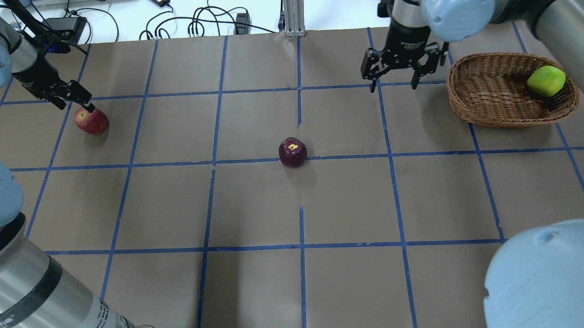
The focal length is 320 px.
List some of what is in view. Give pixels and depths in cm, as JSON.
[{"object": "aluminium frame post", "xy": [294, 10], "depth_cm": 97.3}]
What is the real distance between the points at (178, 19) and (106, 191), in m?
0.737
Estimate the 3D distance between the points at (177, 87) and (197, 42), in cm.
19.8
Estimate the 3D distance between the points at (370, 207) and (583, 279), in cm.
64.6
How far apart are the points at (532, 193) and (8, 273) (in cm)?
102.1
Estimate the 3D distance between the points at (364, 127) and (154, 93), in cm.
65.7
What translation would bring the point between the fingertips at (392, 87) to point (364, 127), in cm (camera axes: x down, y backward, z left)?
6.4, -20.9, 1.5
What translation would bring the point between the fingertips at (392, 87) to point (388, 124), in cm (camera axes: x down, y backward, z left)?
5.5, -20.8, -5.4
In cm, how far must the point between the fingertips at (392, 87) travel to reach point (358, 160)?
23.5
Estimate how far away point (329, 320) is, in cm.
71.3
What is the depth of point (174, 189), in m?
0.866
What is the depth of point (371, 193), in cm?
83.2
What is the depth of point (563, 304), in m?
0.187
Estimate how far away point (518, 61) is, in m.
0.914
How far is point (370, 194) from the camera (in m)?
0.832
